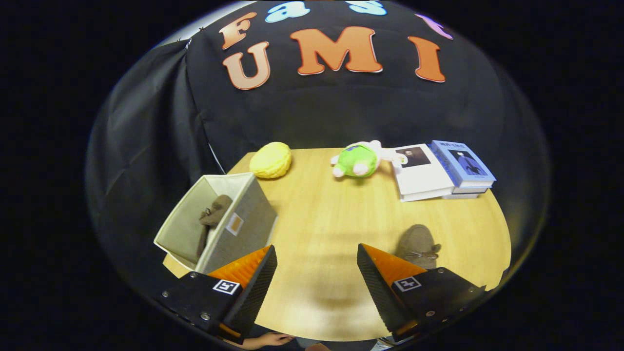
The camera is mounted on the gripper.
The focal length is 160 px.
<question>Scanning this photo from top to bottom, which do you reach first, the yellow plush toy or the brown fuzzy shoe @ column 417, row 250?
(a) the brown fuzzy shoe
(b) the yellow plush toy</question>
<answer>b</answer>
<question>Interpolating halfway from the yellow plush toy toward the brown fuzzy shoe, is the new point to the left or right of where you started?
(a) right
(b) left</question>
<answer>a</answer>
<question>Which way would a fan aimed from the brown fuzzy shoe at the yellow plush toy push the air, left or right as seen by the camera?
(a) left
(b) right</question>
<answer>a</answer>
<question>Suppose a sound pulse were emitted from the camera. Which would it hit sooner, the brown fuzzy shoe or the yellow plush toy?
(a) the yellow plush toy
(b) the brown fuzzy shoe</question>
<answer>b</answer>
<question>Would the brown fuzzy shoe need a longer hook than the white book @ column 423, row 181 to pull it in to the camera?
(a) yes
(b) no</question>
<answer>b</answer>
